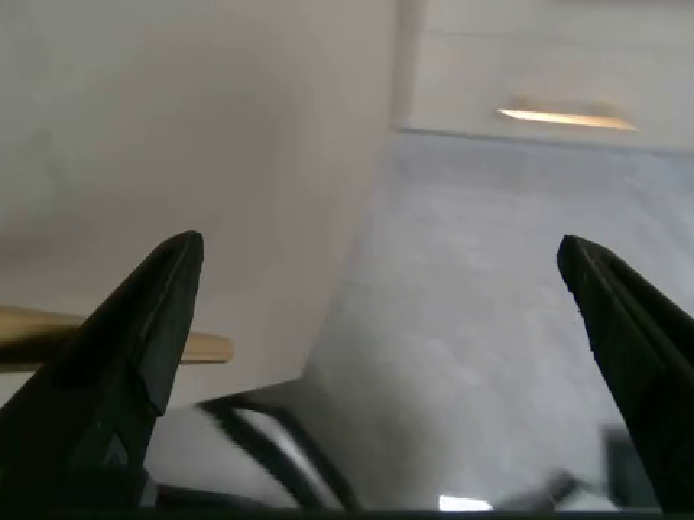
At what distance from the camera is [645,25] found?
45.7cm

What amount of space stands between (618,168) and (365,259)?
0.444 meters

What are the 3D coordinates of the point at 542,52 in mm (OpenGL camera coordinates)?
(215, 229, -512)

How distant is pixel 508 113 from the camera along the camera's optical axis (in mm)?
640

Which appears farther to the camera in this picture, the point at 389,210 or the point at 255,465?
the point at 389,210

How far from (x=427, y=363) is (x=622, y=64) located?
467mm

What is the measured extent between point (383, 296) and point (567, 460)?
0.357 metres

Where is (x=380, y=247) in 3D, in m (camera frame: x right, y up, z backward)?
(0.055, 0.020, -0.768)

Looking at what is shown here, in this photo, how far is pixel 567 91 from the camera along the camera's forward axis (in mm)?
577

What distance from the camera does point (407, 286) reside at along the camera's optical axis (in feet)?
2.461

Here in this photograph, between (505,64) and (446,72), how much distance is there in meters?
0.069

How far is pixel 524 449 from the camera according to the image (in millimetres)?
684

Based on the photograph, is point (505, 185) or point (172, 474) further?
point (505, 185)

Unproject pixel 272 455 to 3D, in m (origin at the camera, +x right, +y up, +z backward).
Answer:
(-0.077, -0.201, -0.482)

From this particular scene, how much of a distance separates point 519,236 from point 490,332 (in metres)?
0.163

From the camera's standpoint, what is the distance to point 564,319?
717 mm

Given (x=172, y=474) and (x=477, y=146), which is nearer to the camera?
(x=172, y=474)

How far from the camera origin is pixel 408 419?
2.324 ft

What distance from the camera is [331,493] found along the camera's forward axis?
489 mm

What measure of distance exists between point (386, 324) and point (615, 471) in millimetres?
380

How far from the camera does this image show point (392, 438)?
27.78 inches
